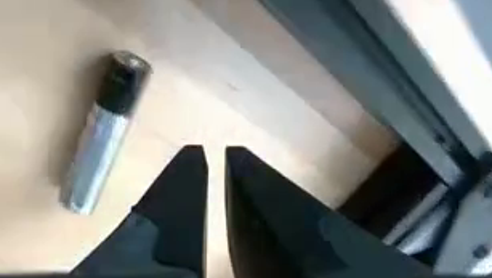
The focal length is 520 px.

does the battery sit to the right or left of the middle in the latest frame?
left

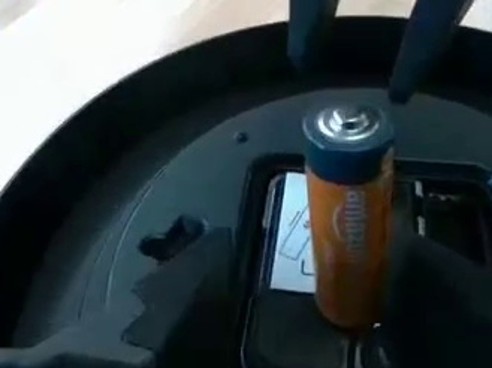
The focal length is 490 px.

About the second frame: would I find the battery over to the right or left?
right

